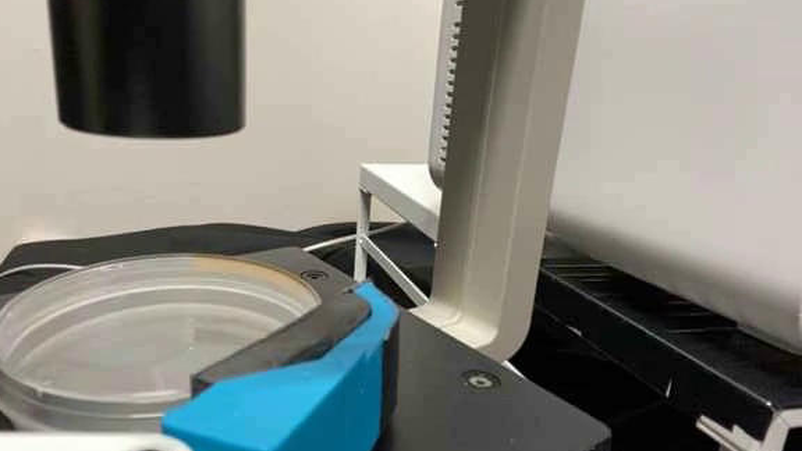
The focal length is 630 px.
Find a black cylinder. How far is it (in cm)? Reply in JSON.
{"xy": [149, 29], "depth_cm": 13.6}
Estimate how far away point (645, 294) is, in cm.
36.5
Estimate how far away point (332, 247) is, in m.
0.752
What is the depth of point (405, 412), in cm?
18.2
